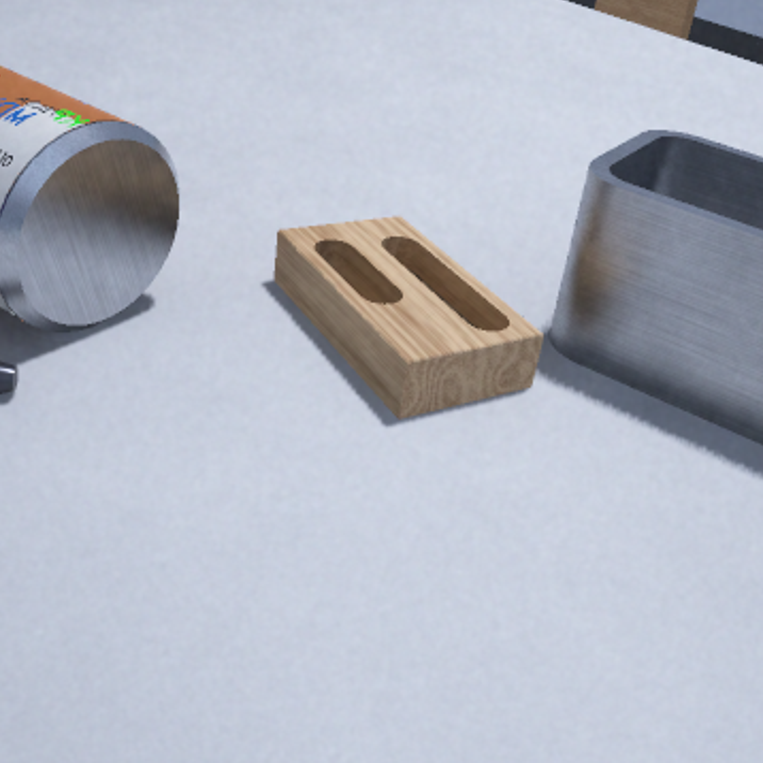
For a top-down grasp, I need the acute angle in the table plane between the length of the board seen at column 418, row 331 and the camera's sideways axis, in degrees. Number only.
61

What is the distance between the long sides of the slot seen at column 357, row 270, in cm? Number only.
1.4

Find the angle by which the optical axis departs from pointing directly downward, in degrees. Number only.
57

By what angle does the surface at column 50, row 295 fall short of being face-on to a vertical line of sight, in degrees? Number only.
90

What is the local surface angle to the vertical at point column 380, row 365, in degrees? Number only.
0

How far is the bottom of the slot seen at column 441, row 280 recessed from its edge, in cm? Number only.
1.2

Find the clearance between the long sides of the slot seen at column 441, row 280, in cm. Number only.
1.5

